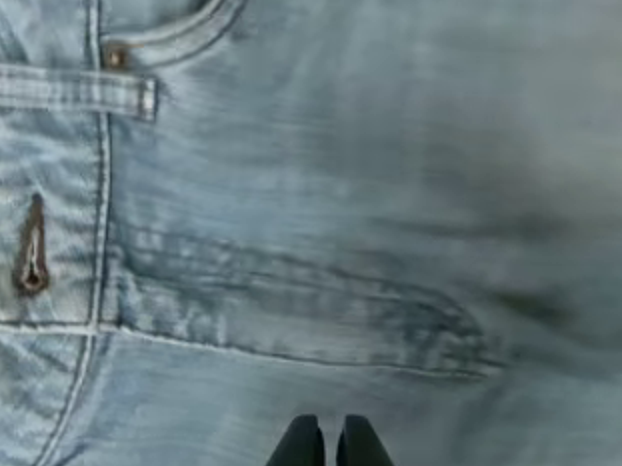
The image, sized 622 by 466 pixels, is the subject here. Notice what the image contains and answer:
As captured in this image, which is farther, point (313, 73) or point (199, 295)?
point (199, 295)

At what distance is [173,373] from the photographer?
0.245 m

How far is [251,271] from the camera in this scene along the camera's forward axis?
23.6 centimetres

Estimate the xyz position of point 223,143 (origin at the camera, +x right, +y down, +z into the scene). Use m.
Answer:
(-0.029, -0.030, 0.215)

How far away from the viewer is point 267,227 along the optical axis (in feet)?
0.757

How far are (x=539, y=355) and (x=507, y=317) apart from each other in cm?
3.0

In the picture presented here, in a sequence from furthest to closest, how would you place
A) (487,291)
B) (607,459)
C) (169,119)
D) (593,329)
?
(607,459) > (593,329) > (487,291) > (169,119)

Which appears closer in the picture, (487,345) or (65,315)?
(65,315)

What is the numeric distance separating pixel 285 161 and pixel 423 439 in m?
0.146

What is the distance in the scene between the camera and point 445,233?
0.250 m

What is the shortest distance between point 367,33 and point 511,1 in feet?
0.174

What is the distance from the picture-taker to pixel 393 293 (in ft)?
0.835

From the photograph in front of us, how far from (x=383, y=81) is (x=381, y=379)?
123 millimetres

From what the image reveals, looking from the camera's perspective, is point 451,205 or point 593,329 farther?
point 593,329

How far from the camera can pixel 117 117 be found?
0.670ft

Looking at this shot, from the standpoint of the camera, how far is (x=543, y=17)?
8.83 inches

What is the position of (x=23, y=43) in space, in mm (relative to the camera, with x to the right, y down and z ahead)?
(-84, -55, 190)

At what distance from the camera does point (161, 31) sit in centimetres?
19.8

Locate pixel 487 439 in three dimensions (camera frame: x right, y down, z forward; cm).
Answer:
(8.2, 9.5, 29.9)

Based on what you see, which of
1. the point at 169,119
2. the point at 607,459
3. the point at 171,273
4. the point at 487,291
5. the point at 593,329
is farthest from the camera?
the point at 607,459

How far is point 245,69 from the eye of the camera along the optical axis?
208 mm

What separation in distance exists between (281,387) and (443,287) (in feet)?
0.248

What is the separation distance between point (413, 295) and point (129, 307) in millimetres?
107
